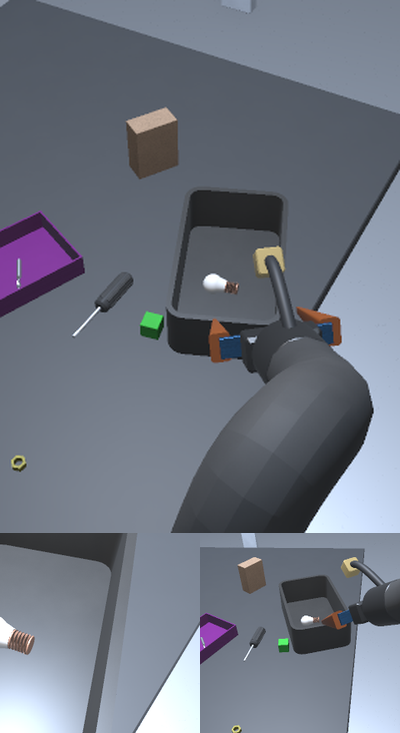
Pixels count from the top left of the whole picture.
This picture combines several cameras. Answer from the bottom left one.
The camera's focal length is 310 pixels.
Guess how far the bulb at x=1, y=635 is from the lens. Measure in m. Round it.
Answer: 0.23
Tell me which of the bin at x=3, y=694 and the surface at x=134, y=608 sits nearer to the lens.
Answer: bin at x=3, y=694
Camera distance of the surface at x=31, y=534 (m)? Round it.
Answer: 0.32
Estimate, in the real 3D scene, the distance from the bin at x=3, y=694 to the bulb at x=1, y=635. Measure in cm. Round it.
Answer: 5
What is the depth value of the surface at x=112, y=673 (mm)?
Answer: 172
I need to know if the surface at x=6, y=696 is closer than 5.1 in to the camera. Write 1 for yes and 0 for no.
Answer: 0
